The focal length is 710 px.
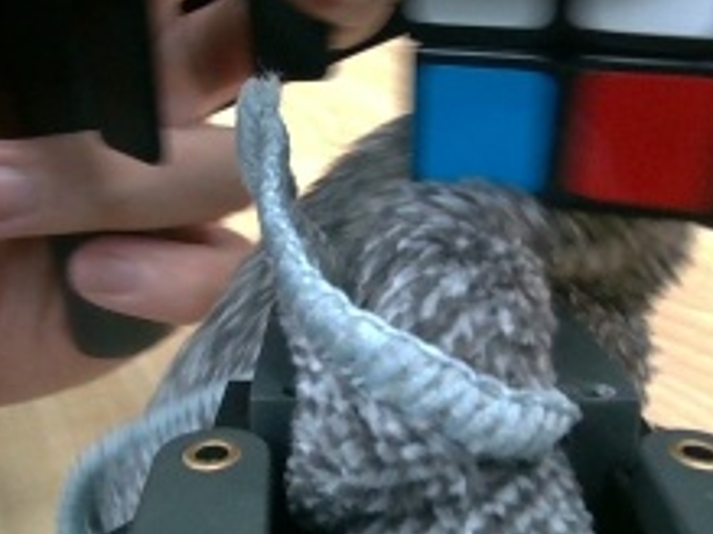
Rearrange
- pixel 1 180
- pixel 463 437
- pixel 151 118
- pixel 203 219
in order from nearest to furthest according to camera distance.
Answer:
pixel 463 437
pixel 151 118
pixel 1 180
pixel 203 219

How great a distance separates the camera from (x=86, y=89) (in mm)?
103

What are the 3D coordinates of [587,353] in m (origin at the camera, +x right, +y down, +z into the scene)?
(0.026, 0.010, 0.081)

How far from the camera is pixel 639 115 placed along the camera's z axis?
74mm

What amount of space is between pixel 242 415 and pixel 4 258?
94 millimetres

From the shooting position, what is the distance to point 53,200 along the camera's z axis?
123 millimetres

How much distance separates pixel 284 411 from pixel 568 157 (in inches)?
1.63

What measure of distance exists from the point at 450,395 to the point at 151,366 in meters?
0.22

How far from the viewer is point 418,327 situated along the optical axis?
0.07 metres

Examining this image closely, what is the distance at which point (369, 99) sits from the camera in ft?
1.39

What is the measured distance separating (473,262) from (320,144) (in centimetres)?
32.4

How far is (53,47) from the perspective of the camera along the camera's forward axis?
0.387ft

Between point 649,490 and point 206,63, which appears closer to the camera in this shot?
point 649,490

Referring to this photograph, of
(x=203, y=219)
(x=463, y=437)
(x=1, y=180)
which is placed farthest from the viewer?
(x=203, y=219)

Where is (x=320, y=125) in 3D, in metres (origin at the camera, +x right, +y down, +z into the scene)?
(-0.020, -0.081, 0.409)

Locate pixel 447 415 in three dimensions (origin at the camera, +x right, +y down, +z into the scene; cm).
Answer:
(0.8, 1.4, 6.4)

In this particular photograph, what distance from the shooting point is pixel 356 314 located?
0.07 m

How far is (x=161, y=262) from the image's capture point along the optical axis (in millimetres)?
139

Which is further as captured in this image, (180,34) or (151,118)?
(180,34)

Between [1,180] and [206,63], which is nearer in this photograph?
[1,180]

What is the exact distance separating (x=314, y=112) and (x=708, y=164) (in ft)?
1.20

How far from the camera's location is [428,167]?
0.07 meters
